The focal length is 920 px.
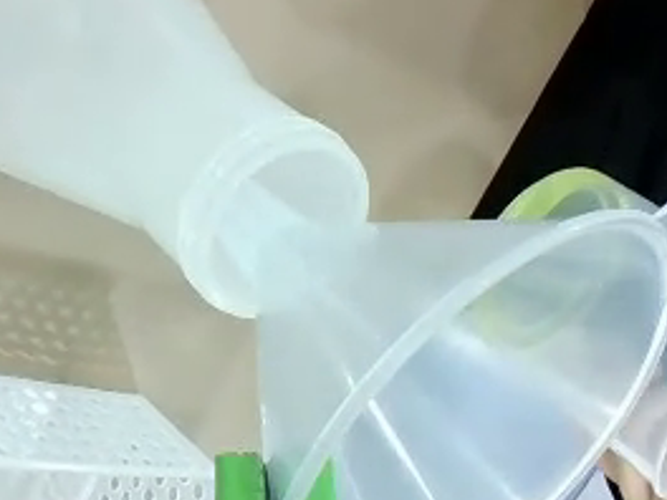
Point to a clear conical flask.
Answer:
(87,59)

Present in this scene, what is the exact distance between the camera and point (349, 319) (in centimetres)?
13.8

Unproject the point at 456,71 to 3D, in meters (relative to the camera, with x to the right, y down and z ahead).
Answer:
(0.063, -0.091, 0.459)

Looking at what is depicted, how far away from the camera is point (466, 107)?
0.476 meters

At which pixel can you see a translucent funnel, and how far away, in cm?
(514, 402), 18.3 cm

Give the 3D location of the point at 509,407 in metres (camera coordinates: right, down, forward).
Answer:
(0.036, 0.032, 0.183)

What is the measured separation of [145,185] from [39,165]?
62mm

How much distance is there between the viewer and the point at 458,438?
183 mm

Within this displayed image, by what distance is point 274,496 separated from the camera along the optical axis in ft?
0.425

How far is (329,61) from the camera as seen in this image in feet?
1.331

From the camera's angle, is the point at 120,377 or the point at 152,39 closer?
the point at 152,39

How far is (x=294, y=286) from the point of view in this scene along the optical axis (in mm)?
162

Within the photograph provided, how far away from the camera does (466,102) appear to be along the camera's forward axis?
1.553 ft

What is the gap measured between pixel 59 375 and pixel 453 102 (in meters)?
0.241

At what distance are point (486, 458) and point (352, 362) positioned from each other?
0.066m

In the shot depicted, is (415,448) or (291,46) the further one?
(291,46)

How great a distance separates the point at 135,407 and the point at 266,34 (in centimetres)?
18.4

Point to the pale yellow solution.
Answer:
(539, 200)

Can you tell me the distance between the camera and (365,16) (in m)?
0.404

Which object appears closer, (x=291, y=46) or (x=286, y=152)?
(x=286, y=152)
